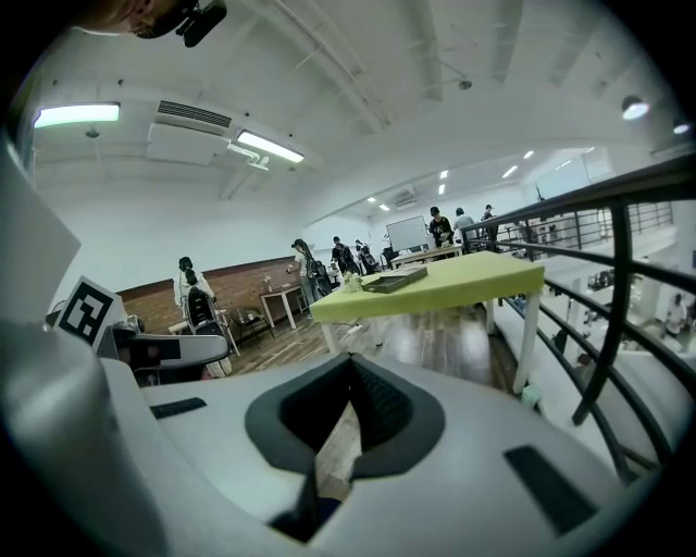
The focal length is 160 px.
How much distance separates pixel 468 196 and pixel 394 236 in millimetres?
3689

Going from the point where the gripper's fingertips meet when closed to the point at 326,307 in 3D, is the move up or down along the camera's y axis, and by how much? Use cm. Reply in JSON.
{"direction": "down", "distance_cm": 12.1}

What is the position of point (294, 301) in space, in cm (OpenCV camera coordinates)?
(-129.9, 60.4, 369.9)

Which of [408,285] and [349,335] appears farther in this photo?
[349,335]

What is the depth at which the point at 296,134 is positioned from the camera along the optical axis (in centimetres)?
227.2

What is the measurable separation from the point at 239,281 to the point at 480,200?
7.922 metres

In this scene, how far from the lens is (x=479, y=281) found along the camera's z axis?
558 mm

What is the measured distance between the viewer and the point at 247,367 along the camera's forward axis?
1.752 metres

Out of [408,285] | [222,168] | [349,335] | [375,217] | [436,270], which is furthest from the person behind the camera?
[375,217]

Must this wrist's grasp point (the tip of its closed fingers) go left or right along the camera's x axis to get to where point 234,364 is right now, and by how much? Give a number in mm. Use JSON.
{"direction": "left", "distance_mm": 1590}

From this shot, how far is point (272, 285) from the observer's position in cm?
335.9

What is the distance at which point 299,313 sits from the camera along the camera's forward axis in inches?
143.54

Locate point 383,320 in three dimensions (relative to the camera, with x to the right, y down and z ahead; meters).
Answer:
(0.469, 0.622, 2.234)

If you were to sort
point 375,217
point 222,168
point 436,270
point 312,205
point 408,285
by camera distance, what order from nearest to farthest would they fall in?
1. point 408,285
2. point 436,270
3. point 222,168
4. point 312,205
5. point 375,217

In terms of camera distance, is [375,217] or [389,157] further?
[375,217]

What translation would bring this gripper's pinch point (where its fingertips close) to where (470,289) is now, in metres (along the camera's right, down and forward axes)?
(0.492, 0.003, 0.468)

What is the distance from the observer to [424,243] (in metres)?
4.495

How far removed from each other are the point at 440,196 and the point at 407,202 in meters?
1.368

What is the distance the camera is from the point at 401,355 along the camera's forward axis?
1381mm

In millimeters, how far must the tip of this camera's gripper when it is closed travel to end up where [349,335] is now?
2091

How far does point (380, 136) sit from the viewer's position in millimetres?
2706

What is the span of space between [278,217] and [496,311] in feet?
14.152

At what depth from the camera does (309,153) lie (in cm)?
284.4

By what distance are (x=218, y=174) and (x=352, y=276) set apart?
3616 millimetres

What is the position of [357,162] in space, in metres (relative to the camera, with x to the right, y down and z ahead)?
(0.156, -2.399, 3.076)

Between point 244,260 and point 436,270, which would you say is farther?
point 244,260

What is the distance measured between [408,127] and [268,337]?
468.6 cm
